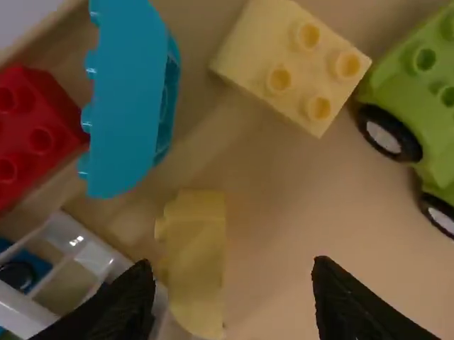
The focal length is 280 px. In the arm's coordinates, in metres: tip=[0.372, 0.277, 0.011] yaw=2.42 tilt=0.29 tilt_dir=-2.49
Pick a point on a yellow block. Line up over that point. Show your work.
Yellow block: pixel (195, 265)
Going straight down, the gripper lands at: (230, 235)
Offset right in the image ≈ -0.013 m
Offset up in the image ≈ 0.002 m
Image right, in the arm's axes = (cos(yaw), sin(yaw)) = (cos(2.42), sin(2.42)) = (-0.751, 0.661)
Image up, in the arm's axes = (-sin(yaw), cos(yaw)) = (-0.661, -0.751)
Move = offset right · image right + offset up · image up = -0.013 · (-0.751, 0.661) + 0.002 · (-0.661, -0.751) = (0.008, -0.010) m
Goal = tip + move = (0.372, 0.277) + (0.008, -0.010) = (0.380, 0.267) m
Distance to move = √(0.008² + (-0.010)²) = 0.013 m
Already lined up (within 0.02 m)? 0.013 < 0.02, so yes
